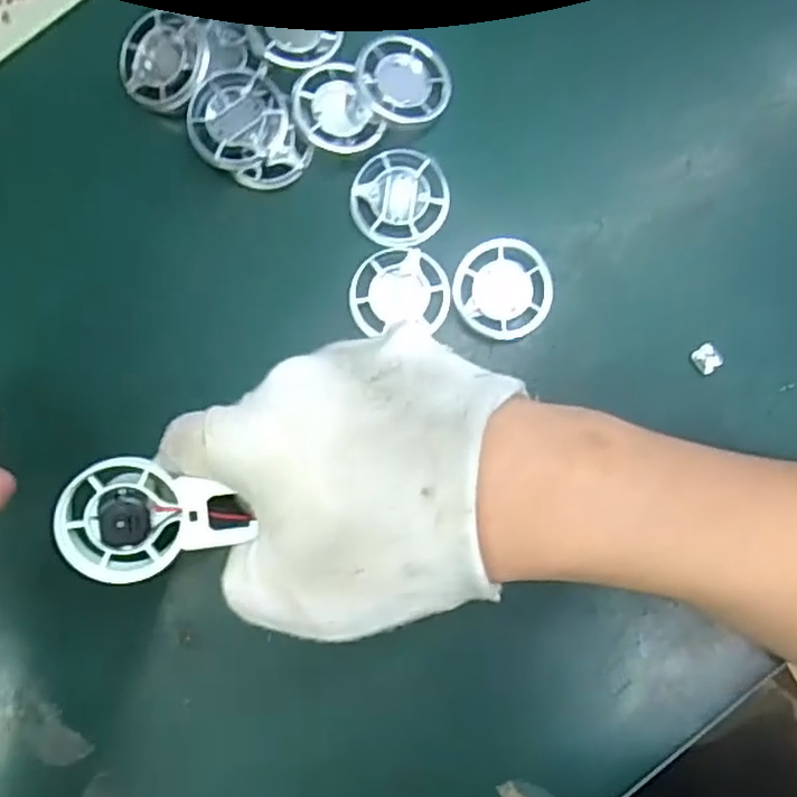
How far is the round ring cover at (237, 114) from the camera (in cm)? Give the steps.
Opposite edges: (185, 121), (289, 121)
Physical size ≈ 4.2 cm
Size in the image = 289 − 185 = 104 px
Focal length ≈ 750 px
Depth = focal length × physical size / size in the image = 750 × 4.2 / 104 = 30.3 cm
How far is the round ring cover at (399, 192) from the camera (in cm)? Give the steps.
Opposite edges: (349, 198), (450, 198)
Physical size ≈ 4.1 cm
Size in the image = 450 − 349 = 101 px
Depth = focal length × physical size / size in the image = 750 × 4.1 / 101 = 30.4 cm
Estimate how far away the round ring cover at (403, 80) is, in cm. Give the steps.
Opposite edges: (355, 79), (451, 79)
Physical size ≈ 3.9 cm
Size in the image = 451 − 355 = 96 px
Depth = focal length × physical size / size in the image = 750 × 3.9 / 96 = 30.5 cm
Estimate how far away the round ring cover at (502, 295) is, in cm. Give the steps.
Opposite edges: (502, 237), (502, 341)
Physical size ≈ 4.2 cm
Size in the image = 341 − 237 = 104 px
Depth = focal length × physical size / size in the image = 750 × 4.2 / 104 = 30.3 cm
